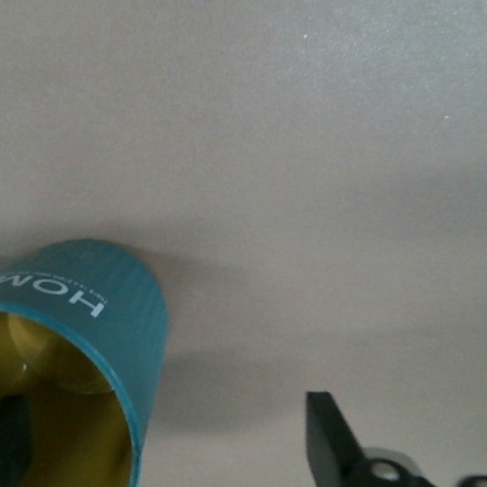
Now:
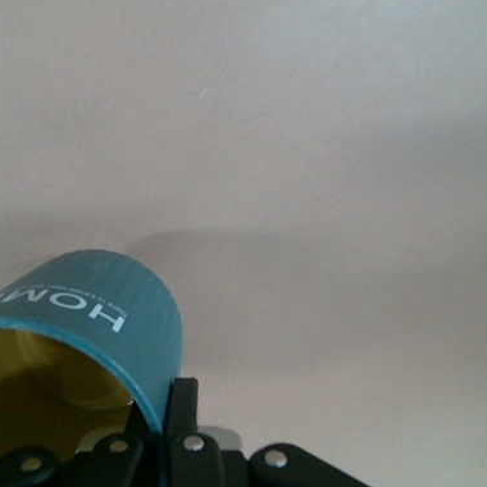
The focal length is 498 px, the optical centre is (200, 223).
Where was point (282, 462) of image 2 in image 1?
on the gripper
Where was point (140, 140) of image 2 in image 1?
[222, 89]
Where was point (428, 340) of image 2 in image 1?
out of view
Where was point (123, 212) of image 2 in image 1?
[193, 177]
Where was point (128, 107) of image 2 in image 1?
[212, 47]
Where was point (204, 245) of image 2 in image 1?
[287, 226]
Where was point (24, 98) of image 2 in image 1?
[88, 27]
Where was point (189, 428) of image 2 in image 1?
on the gripper
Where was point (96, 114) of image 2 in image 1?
[172, 54]
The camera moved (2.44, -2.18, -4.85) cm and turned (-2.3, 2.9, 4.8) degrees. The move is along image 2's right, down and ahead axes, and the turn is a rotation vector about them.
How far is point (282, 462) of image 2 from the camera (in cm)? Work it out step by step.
Match in image 1: it moves with the camera, so can't triangulate
Depth by eye: about 10.6 cm
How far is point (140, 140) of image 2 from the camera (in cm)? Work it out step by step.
Match in image 1: (222, 89)
Lens distortion: small
Without the rotation = (222, 89) rotated by (2.3, -2.9, -4.8) degrees = (185, 67)
Parallax in y = 67 - 140 = -73 px
Pixels from centre = 67 - 223 = -156 px
Depth = (focal length * move down - pixels from centre * move ahead) / parallax = (498 * (-2.18) - (-156) * (-4.85)) / (-73) = (-1085.64 - 756.6) / (-73) = -1842.24 / (-73) = 25.2 cm
